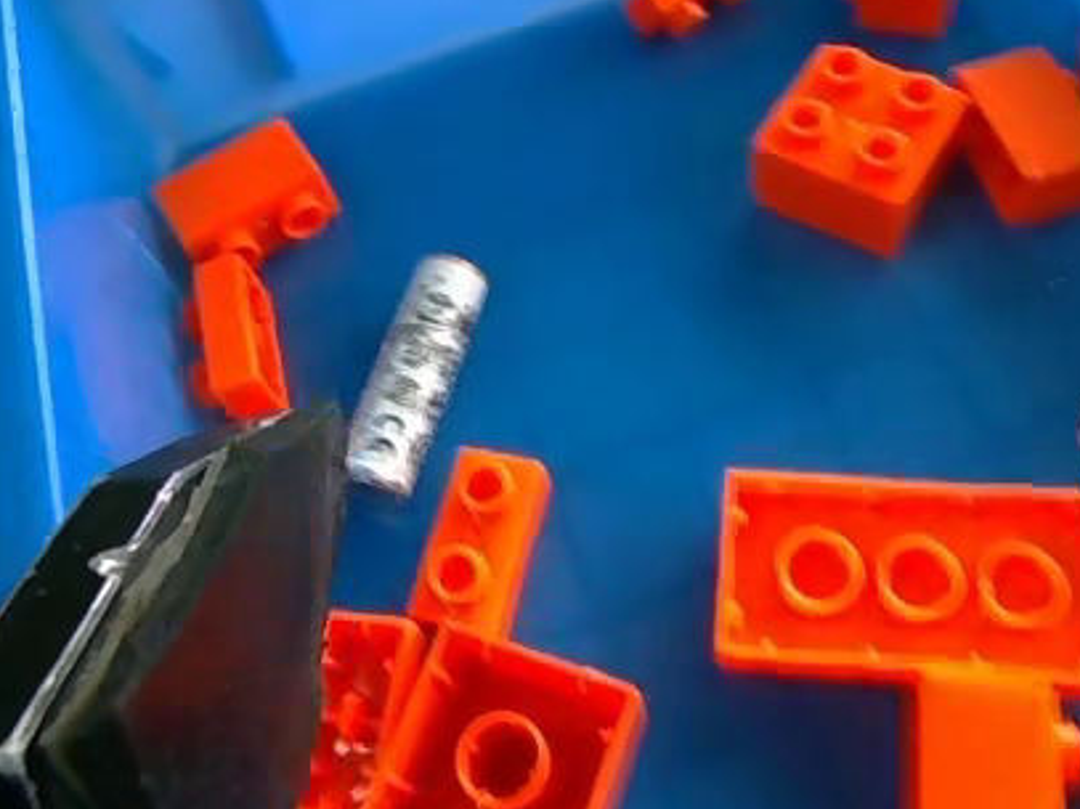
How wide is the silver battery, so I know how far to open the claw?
~1.4 centimetres

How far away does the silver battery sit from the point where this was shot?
~18.1 centimetres

